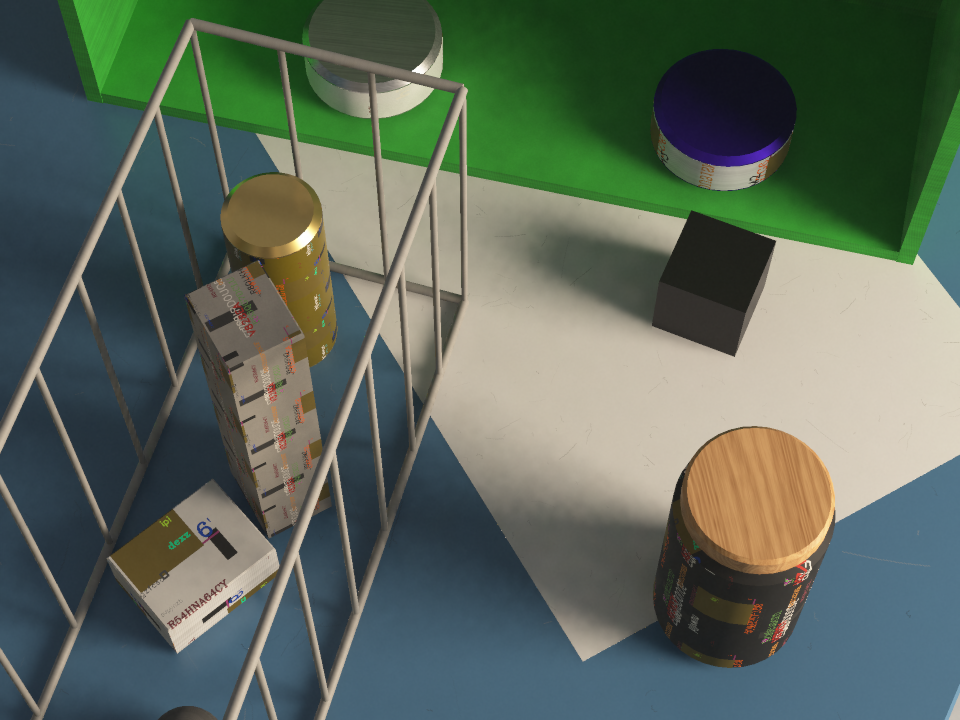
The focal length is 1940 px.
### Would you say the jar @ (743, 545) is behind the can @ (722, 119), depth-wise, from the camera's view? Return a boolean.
false

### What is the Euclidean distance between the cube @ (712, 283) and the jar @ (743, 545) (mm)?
217 millimetres

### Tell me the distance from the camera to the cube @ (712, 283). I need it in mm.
1082 millimetres

